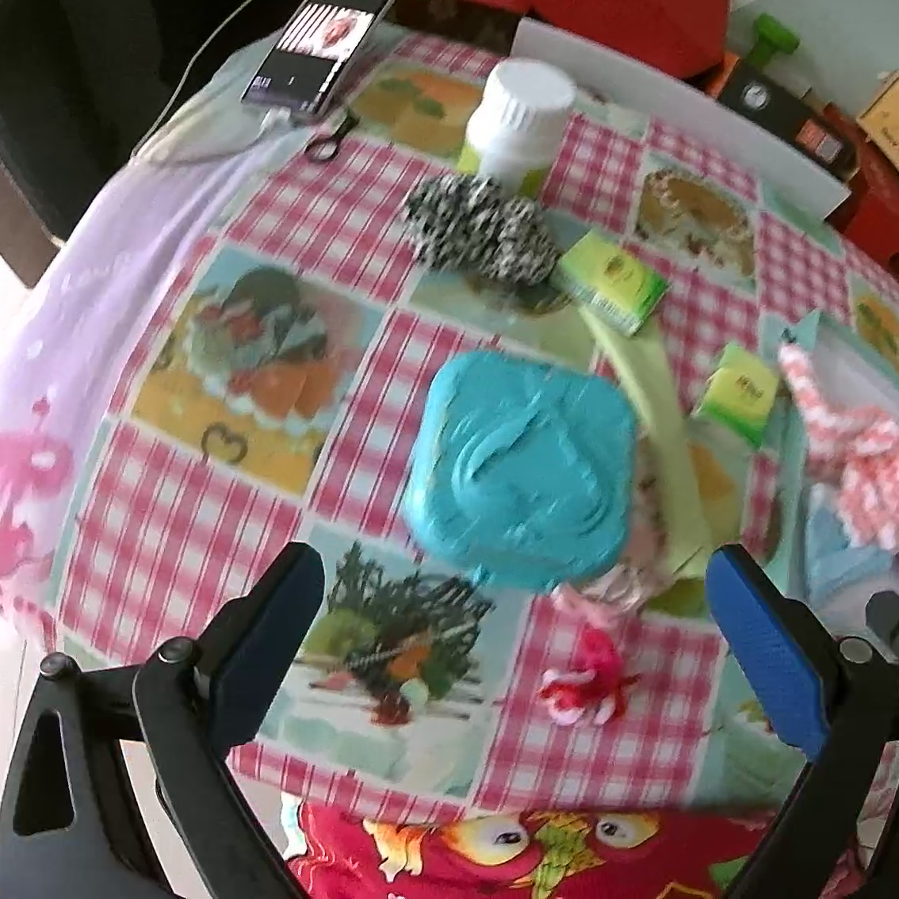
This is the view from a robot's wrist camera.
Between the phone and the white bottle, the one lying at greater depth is the phone.
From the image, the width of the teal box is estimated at 8.4cm.
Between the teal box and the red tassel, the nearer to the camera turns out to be the teal box.
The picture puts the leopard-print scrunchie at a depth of 27.0cm.
